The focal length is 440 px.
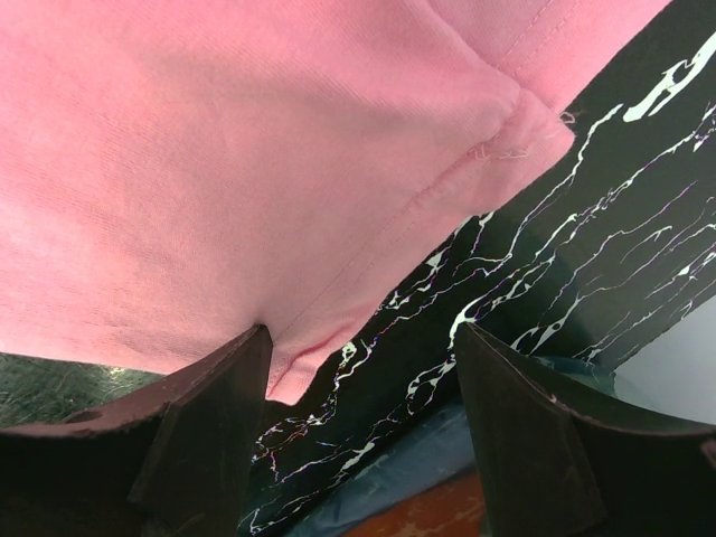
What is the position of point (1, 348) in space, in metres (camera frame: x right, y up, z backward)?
(-0.098, -0.020, -0.118)

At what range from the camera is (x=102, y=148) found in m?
0.09

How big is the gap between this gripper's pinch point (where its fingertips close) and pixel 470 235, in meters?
0.05

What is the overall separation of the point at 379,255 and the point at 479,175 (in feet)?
0.12

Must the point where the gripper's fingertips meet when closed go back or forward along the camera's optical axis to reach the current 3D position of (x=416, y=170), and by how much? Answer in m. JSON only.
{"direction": "back", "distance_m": 0.033}

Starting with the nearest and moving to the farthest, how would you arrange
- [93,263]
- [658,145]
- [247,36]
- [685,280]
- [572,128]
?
[247,36] → [93,263] → [572,128] → [658,145] → [685,280]

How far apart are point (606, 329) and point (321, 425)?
176 mm

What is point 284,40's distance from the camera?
3.40 inches

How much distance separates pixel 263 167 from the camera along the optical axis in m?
0.10

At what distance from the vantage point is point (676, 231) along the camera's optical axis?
0.21m

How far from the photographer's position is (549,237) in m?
0.17

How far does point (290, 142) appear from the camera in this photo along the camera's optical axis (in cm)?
10.2

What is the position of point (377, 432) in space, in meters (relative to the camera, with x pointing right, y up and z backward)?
(0.008, -0.088, -0.241)

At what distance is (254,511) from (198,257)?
20.3 cm

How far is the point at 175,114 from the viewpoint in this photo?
0.297ft

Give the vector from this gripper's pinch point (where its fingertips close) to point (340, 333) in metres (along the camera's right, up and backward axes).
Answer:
(-0.006, -0.002, -0.007)

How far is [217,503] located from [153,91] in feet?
0.30

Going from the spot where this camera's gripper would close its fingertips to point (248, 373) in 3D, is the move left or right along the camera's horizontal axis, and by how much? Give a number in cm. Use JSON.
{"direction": "left", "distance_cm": 3.1}

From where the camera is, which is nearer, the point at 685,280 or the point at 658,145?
the point at 658,145

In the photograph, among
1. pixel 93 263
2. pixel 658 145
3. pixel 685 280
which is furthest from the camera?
pixel 685 280

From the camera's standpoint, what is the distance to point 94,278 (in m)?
0.11

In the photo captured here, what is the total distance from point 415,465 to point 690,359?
0.755 feet

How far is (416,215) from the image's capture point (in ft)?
0.41

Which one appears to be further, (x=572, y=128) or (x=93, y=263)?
(x=572, y=128)

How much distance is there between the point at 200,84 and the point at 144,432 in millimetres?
66

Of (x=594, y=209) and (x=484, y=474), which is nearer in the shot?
(x=484, y=474)

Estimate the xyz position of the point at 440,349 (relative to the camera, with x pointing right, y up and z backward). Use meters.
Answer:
(0.036, -0.035, -0.204)
